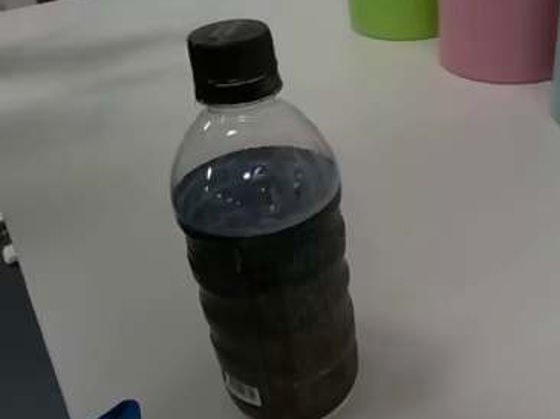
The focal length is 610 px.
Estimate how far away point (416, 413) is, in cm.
29.3
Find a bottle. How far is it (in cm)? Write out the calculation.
Position in the image: (256, 201)
Opposite edges: (184, 231), (339, 215)
Size in pixels = √((339 − 184)² + (231 − 215)²) = 156 px
True size ≈ 6.1 cm
Depth = focal length × true size ÷ size in pixels = 610 × 6.1 ÷ 156 = 23.9 cm
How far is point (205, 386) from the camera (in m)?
0.315
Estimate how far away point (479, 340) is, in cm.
32.9
